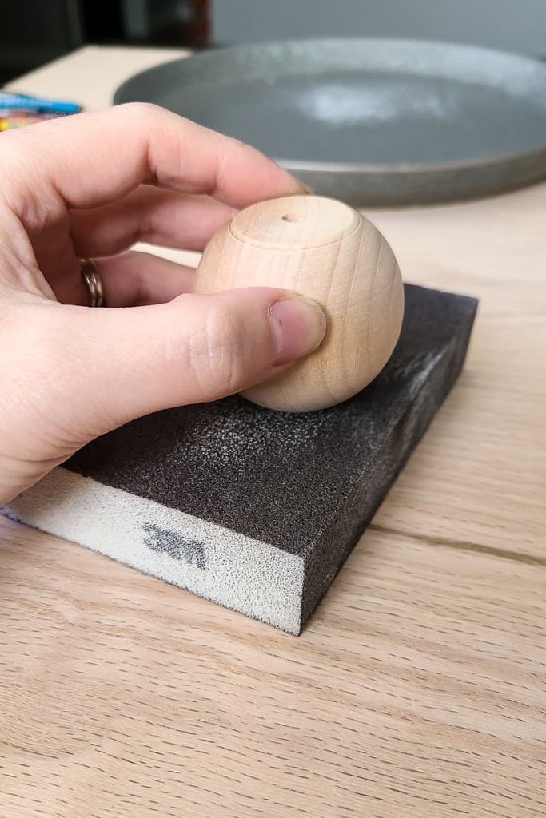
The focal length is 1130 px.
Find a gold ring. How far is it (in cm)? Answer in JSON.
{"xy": [93, 282], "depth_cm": 33.3}
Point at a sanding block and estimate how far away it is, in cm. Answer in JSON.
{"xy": [257, 478], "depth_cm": 26.6}
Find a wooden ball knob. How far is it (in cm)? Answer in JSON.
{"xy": [321, 275], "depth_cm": 26.3}
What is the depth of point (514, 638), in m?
0.26
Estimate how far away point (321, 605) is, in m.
0.27
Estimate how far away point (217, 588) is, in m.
0.27
